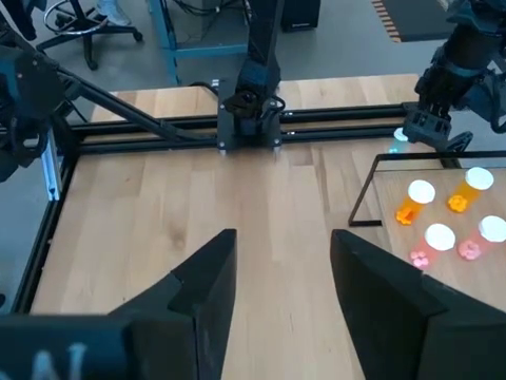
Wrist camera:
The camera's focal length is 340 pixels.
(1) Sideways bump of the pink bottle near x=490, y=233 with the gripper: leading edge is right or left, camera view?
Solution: Right
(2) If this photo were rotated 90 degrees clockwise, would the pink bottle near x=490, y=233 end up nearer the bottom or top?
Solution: Bottom
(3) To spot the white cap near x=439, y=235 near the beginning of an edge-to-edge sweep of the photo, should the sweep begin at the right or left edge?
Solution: Right
